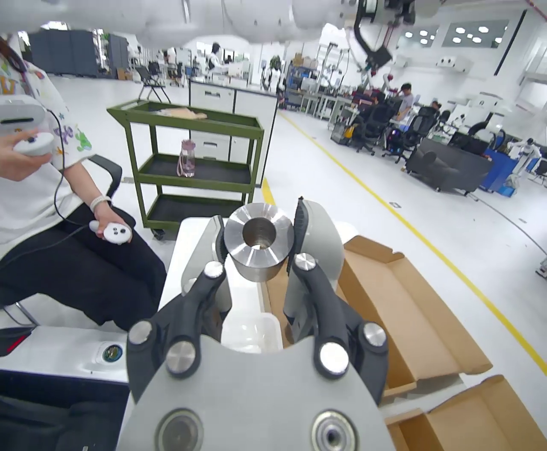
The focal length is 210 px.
Q: The spot at pixel (173, 74) — depth in feet? Just the number.
A: 16.0
Q: Say the depth of the spot at pixel (419, 294). In feet, please. Just the number.
A: 1.7
Q: Give me the depth of the spot at pixel (112, 244). In feet, please. Just the number.
A: 2.0
